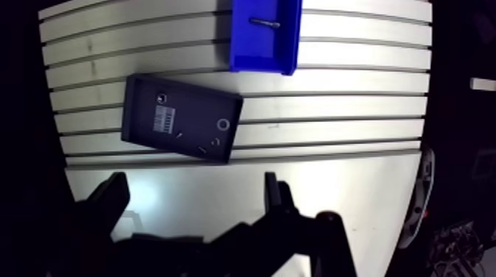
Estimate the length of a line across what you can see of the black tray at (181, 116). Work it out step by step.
Real size ≈ 20.8 cm
Edges: (124, 106), (235, 129)
Size in pixels = sqrt((235 - 124)^2 + (129 - 106)^2) = 113 px
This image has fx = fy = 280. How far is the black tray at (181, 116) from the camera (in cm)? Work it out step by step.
Distance from the camera = focal length * real size / size in pixels = 280 * 20.8 / 113 = 51.5 cm
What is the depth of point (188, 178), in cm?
55.1
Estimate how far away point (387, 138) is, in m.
0.537
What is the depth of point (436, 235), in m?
1.853
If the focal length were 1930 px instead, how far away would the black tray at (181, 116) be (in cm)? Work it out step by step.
Distance from the camera = focal length * real size / size in pixels = 1930 * 20.8 / 113 = 355.3 cm
